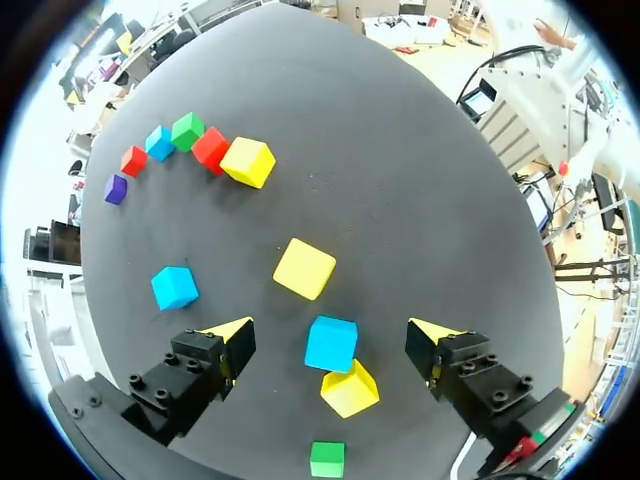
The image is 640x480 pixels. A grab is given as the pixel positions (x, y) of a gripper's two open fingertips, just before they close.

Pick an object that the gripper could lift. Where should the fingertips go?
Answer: [[240, 201], [264, 136]]

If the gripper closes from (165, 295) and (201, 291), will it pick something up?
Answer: Yes

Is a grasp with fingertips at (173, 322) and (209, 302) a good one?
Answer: No

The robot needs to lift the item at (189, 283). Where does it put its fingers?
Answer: [[160, 270], [206, 310]]

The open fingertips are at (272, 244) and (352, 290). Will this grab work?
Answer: Yes

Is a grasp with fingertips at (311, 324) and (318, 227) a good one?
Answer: No

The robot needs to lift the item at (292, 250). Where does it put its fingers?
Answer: [[278, 253], [342, 286]]

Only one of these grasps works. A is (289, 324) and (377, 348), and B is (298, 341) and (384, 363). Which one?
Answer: A

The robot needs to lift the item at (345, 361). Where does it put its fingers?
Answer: [[298, 331], [368, 344]]

